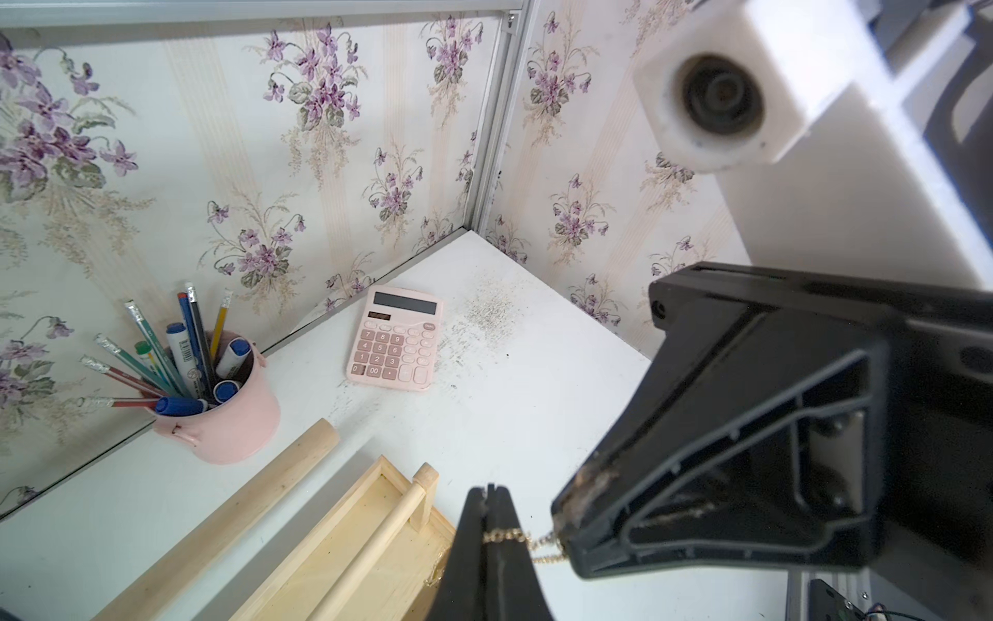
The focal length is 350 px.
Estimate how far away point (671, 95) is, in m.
0.087
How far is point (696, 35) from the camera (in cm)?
7.5
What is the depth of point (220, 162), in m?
0.346
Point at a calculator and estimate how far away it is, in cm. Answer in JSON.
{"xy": [394, 350], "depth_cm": 51.1}
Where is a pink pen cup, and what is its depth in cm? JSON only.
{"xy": [232, 430], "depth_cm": 35.5}
